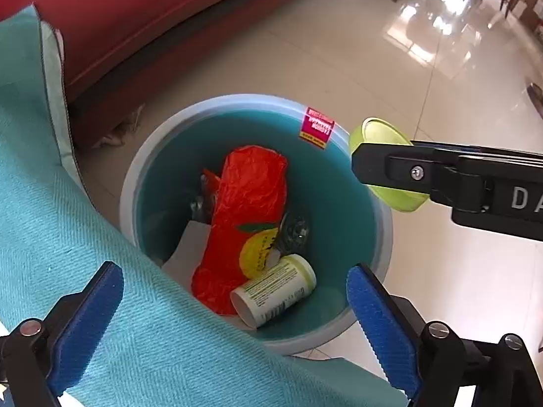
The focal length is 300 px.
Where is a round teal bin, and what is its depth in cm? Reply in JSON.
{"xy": [370, 210], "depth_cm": 26.8}
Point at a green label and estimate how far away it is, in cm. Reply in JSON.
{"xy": [273, 294], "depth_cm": 31.4}
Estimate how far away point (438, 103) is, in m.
0.99
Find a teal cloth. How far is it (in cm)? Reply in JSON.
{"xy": [9, 180], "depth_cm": 16.2}
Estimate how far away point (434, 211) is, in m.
0.77
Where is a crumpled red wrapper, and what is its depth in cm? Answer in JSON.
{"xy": [246, 215], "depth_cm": 32.0}
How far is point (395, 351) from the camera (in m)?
0.07
